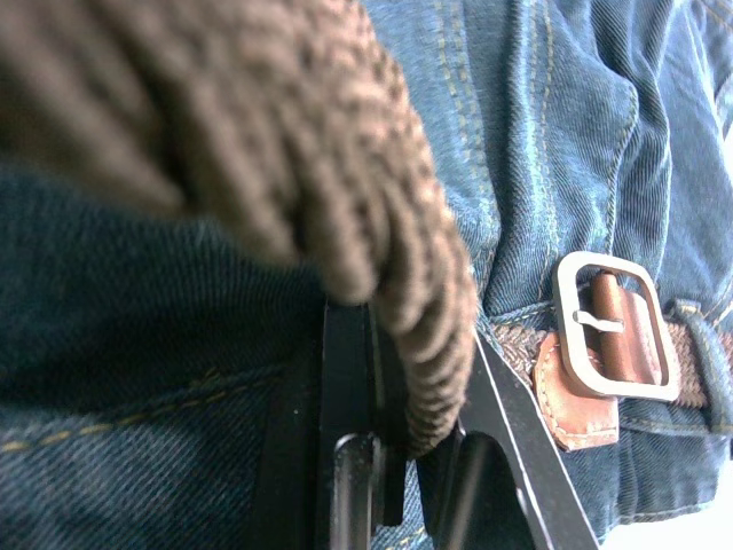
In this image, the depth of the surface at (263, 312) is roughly 80 mm.
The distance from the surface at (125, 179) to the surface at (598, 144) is 128 mm.
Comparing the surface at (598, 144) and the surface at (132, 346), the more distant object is the surface at (598, 144).
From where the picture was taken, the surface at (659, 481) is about 127 mm away.
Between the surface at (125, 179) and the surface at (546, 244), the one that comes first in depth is the surface at (125, 179).
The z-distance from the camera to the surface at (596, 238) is 119 mm.
